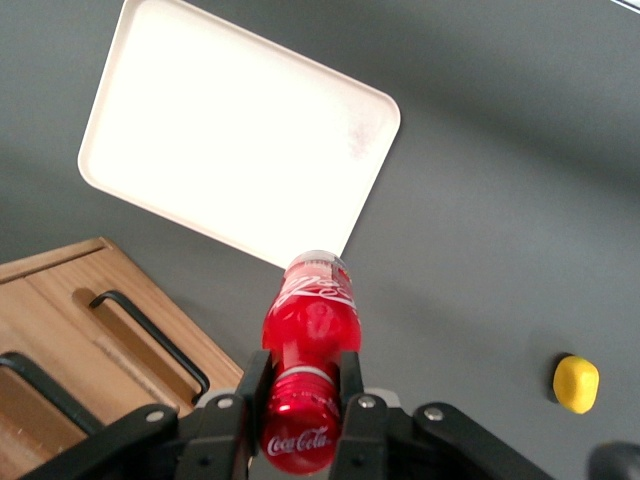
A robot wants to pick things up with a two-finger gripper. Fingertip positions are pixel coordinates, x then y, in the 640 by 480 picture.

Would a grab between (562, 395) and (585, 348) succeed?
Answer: No

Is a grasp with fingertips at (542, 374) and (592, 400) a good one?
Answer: Yes

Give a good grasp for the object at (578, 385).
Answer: [[546, 395], [598, 366]]

